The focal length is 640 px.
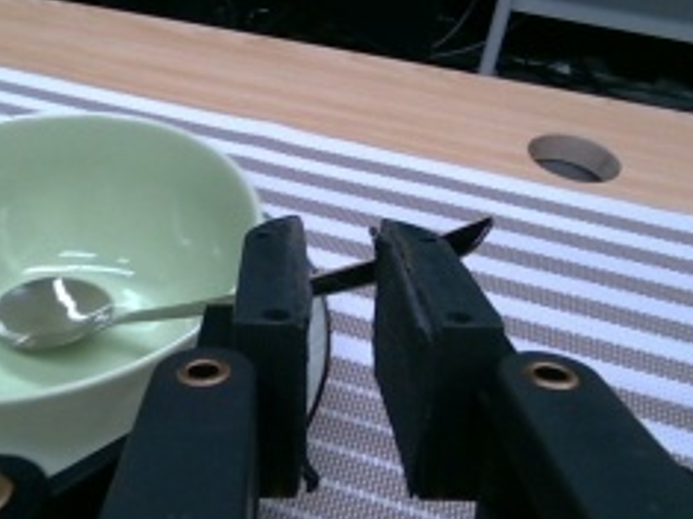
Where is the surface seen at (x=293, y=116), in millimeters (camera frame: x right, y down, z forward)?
(-31, -83, 370)

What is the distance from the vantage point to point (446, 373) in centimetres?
7.7

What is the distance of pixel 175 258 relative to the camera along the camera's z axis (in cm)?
21.4

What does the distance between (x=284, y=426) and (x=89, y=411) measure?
0.08m

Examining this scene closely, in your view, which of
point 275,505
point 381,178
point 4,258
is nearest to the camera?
point 275,505

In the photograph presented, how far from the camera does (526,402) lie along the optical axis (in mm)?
69

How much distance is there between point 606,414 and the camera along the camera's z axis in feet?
0.22

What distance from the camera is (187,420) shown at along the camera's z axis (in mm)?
62

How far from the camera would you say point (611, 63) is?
2.01m

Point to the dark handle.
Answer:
(346, 278)

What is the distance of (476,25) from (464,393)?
6.486 feet

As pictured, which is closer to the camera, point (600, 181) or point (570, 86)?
point (600, 181)

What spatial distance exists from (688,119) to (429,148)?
0.588ft

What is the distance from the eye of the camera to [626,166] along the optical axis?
0.36 meters

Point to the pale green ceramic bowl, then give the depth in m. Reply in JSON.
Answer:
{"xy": [1, 255], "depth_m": 0.213}

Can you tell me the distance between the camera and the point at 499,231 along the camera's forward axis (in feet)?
1.00

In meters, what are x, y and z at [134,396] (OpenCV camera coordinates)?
(-0.047, 0.031, 0.139)

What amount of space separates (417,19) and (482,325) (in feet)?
5.32

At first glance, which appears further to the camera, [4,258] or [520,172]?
[520,172]
